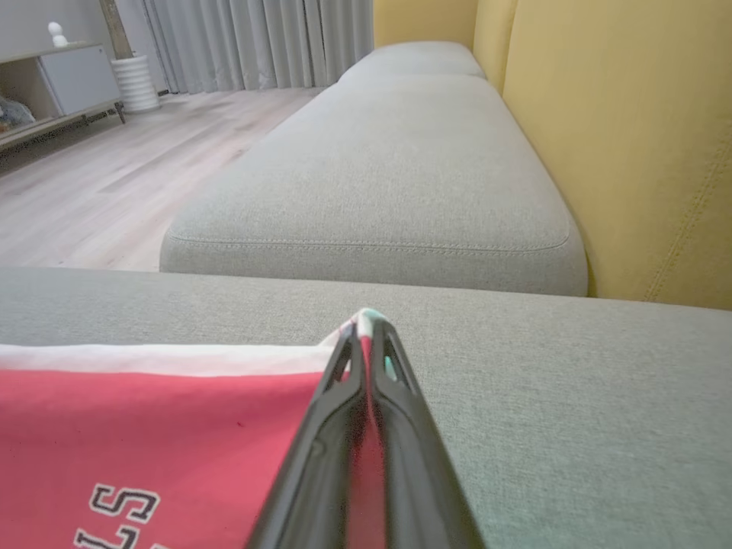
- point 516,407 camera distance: 0.196 meters.
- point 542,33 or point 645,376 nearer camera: Point 645,376.
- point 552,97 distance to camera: 0.705 meters.
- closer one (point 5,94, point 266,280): Point 266,280.
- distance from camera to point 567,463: 0.168 meters.
